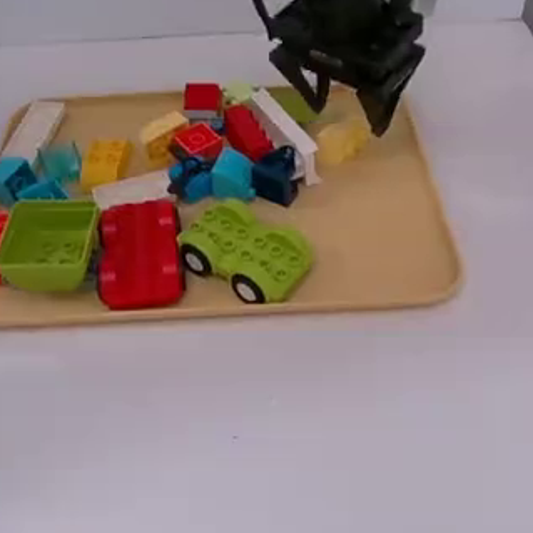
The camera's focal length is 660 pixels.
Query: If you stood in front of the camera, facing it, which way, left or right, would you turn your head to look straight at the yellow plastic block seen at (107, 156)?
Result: right
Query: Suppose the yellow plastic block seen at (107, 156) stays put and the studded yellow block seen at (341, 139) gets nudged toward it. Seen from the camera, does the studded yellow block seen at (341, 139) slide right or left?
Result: left
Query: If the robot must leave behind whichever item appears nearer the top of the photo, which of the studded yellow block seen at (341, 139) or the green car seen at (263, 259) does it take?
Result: the green car
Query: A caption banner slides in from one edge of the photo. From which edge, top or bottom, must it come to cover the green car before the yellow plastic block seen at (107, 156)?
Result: bottom
